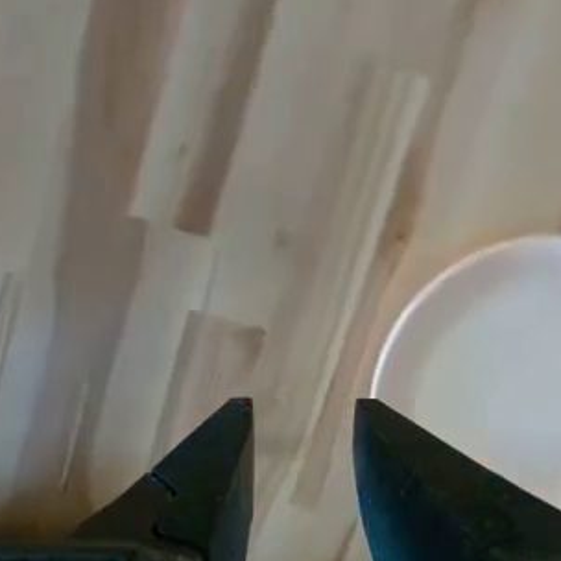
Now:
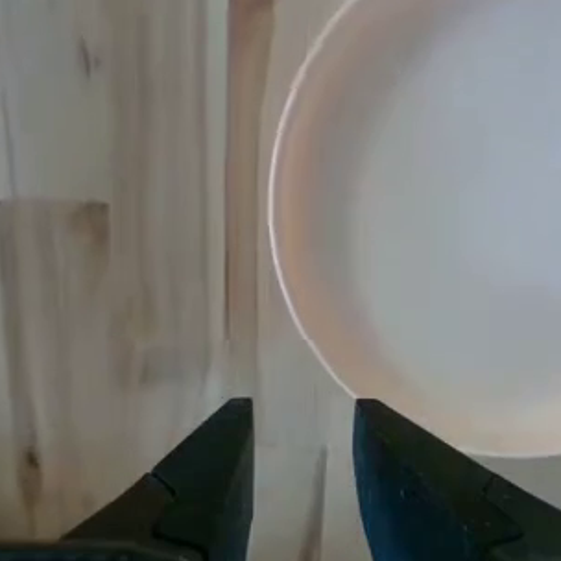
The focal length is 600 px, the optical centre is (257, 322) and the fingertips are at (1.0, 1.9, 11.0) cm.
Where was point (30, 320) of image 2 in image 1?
[186, 393]
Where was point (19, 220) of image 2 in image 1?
[202, 327]
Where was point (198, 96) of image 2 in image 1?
[345, 281]
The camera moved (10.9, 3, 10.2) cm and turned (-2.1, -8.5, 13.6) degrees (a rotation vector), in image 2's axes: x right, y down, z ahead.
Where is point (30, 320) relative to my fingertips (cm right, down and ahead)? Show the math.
Same point in image 1: (186, 393)
Lens distortion: small
Corrected for the turn = (186, 393) rotated by (2.1, 8.5, -13.6) degrees = (291, 375)
Parallax in x = 291 - 30 = 261 px
Pixels from centre = 291 - 257 = 34 px
Depth = (focal length × move right - pixels from centre × move ahead) / parallax = (600 × 10.9 - 34 × 10.2) / 261 = (6540 - 346.8) / 261 = 6193.2 / 261 = 23.7 cm
Right of the camera = (x - centre x) × depth / focal length = (30 - 257) × 23.7 / 600 = -9.0 cm
Down from the camera = (y - centre y) × depth / focal length = (320 - 322) × 23.7 / 600 = -0.1 cm
Offset = (right, down, depth) - fingertips = (-9.0, -0.1, 23.7) - (1.0, 1.9, 11.0) = (-10.0, -2.0, 12.7) cm
Would closing now pinch that exact spot? no
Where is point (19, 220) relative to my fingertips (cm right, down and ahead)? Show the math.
Same point in image 1: (202, 327)
Lens distortion: small
Corrected for the turn = (202, 327) rotated by (2.1, 8.5, -13.6) degrees = (290, 307)
Parallax in x = 290 - 19 = 271 px
Pixels from centre = 290 - 257 = 33 px
Depth = (focal length × move right - pixels from centre × move ahead) / parallax = (600 × 10.9 - 33 × 10.2) / 271 = (6540 - 336.6) / 271 = 6203.4 / 271 = 22.9 cm
Right of the camera = (x - centre x) × depth / focal length = (19 - 257) × 22.9 / 600 = -9.1 cm
Down from the camera = (y - centre y) × depth / focal length = (220 - 322) × 22.9 / 600 = -3.9 cm
Offset = (right, down, depth) - fingertips = (-9.1, -3.9, 22.9) - (1.0, 1.9, 11.0) = (-10.1, -5.8, 11.9) cm
Would closing now pinch that exact spot? no
